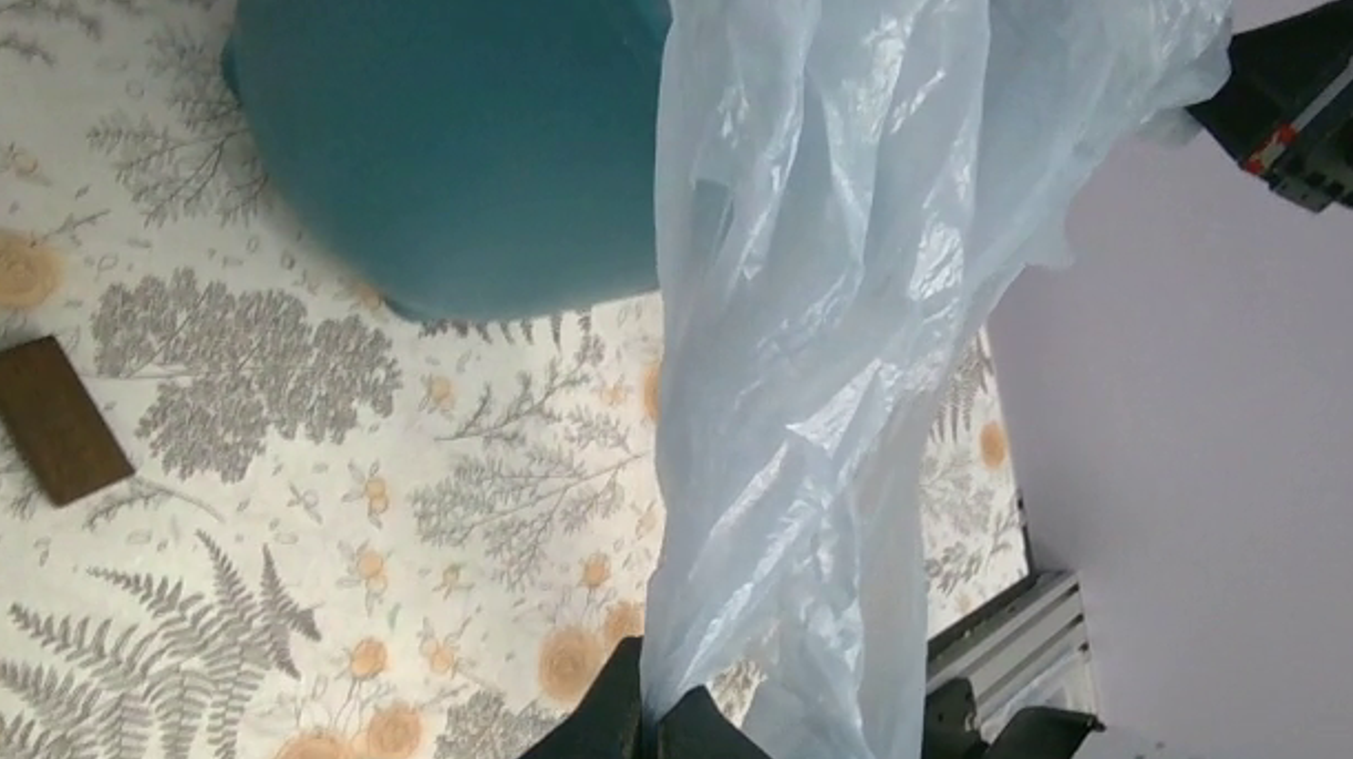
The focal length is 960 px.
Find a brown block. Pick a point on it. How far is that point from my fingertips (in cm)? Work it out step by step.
Where the fingertips would meet: at (652, 644), depth ~ 14.9 cm
Brown block: at (25, 379), depth ~ 35.0 cm
Forward = object depth - fingertip depth = 35.0 - 14.9 = 20.1 cm
Right of the fingertips ~ -23.6 cm
Down from the fingertips ~ -7.2 cm
Distance = sqrt(forward**2 + right**2 + down**2) = sqrt(20.1**2 + (-23.6)**2 + (-7.2)**2) = 31.8 cm
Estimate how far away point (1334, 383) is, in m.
0.709
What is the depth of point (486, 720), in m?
0.489
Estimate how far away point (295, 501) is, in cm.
42.8
